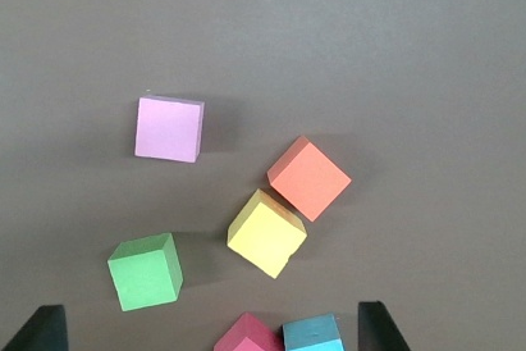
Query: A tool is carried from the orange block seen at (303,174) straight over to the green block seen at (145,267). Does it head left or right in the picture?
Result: left
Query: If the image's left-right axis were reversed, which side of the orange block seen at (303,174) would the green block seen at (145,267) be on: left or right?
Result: right
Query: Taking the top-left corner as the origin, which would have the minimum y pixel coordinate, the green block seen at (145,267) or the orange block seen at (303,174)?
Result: the orange block
